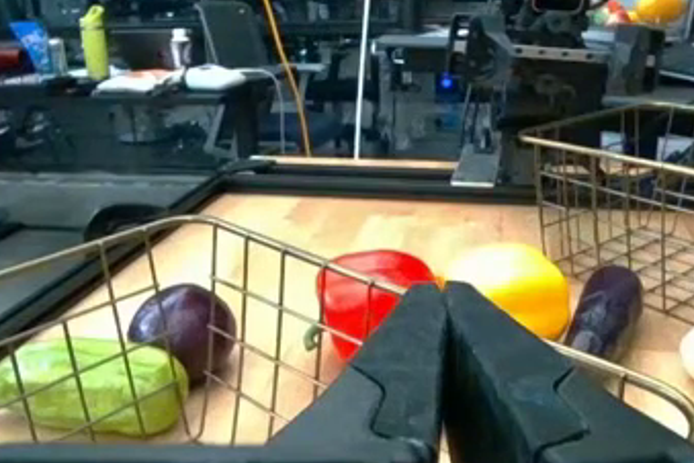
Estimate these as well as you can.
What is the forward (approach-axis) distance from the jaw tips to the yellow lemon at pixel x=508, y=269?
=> Around 12.0 in to go.
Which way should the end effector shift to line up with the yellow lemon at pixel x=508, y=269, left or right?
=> My answer: right.
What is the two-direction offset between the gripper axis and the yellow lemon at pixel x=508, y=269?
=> It's 2.8 in to the right and 5.7 in down.
